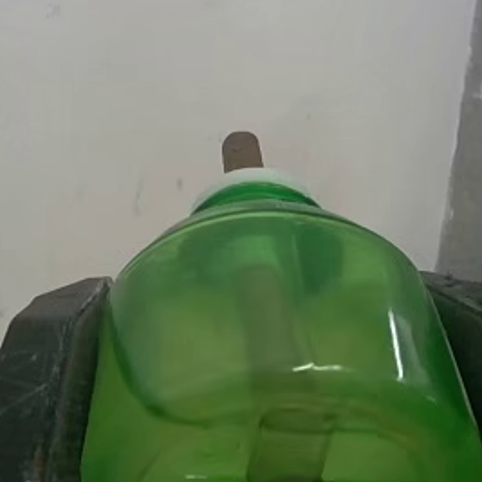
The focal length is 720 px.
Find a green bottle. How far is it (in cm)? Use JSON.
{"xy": [282, 443], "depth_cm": 6.8}
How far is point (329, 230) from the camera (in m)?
0.083
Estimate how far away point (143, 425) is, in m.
0.069
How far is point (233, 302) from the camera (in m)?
0.072
